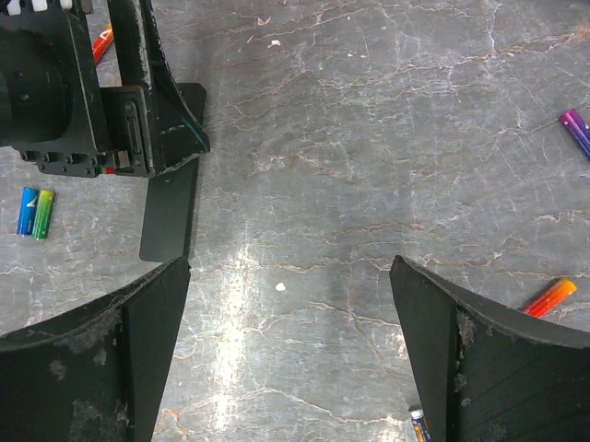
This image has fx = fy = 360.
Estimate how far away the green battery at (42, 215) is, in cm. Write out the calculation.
Physical size: about 4.2 cm
Opposite edges: (39, 238), (47, 191)
Size in pixels = sqrt((47 - 39)^2 + (238 - 191)^2) = 48 px
Depth = focal length * physical size / size in pixels = 360 * 4.2 / 48 = 31.5 cm
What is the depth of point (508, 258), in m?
0.250
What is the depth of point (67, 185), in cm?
32.1
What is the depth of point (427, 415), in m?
0.113
